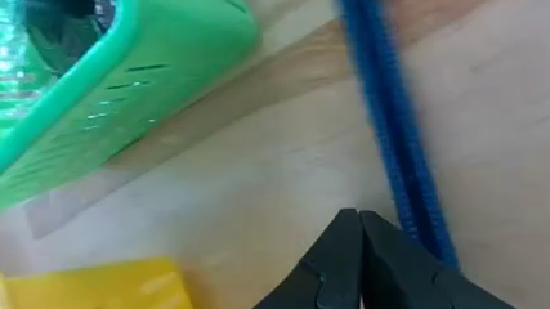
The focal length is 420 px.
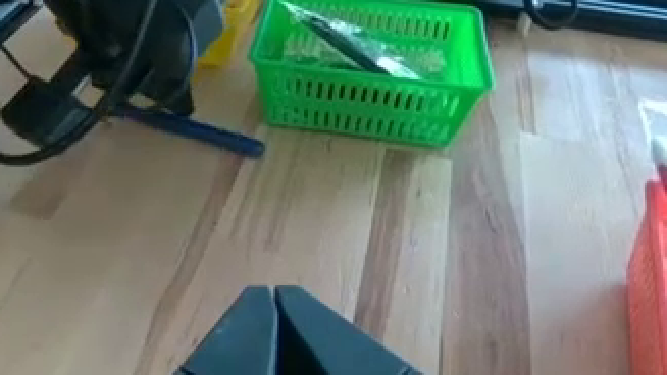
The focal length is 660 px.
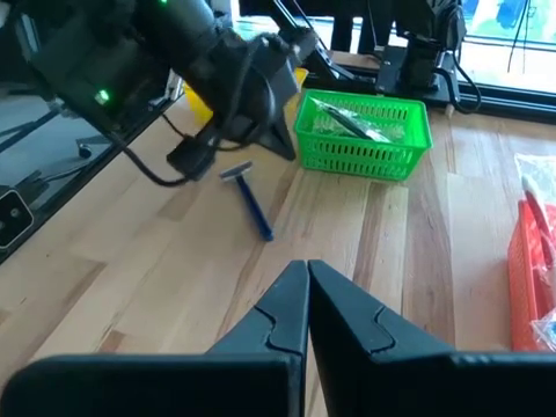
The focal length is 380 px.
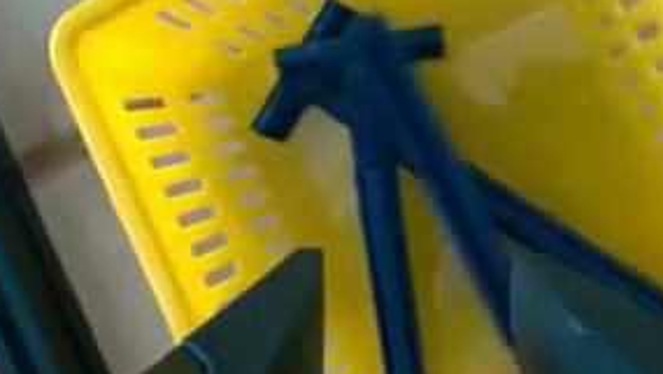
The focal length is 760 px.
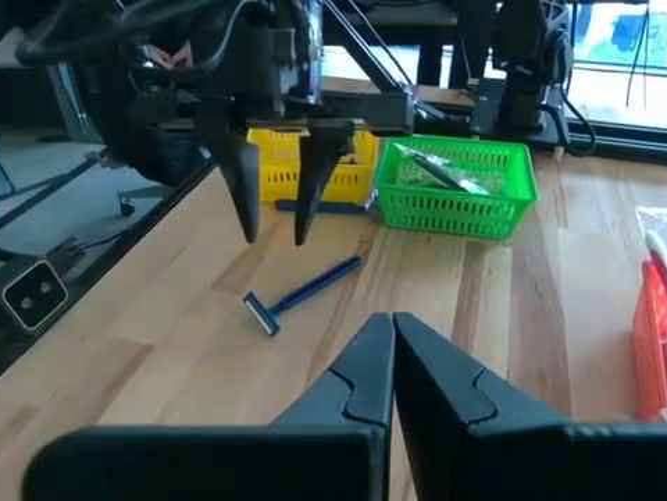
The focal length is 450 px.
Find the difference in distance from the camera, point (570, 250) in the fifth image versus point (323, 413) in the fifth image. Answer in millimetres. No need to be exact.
370 mm, approximately.
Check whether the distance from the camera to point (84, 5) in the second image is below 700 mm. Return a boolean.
True
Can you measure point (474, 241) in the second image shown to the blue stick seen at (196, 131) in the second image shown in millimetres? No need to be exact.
Around 191 mm, point to point.
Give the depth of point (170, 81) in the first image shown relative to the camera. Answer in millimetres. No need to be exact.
The depth is 110 mm.
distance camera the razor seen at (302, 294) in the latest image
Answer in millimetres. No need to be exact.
Close to 388 mm.
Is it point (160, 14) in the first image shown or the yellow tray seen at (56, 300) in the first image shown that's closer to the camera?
It looks like point (160, 14) in the first image shown is nearer.
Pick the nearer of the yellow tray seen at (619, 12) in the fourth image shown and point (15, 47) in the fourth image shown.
It's the yellow tray seen at (619, 12) in the fourth image shown.
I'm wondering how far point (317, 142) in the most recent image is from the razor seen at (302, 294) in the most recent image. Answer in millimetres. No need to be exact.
My estimate is 147 mm.
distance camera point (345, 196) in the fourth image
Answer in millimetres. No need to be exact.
Point (345, 196) in the fourth image sits about 204 mm away.
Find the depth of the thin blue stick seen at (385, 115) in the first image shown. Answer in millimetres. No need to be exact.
The depth is 104 mm.
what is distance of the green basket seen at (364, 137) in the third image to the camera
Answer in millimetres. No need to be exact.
It's roughly 431 mm from the lens.
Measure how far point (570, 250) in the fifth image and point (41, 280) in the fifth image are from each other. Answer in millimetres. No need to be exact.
Roughly 469 mm.
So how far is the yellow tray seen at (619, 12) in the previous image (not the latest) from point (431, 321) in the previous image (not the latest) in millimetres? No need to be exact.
About 93 mm, straight-line.
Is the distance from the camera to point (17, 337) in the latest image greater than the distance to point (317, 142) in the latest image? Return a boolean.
True
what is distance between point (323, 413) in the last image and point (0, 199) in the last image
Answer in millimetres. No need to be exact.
Close to 2531 mm.
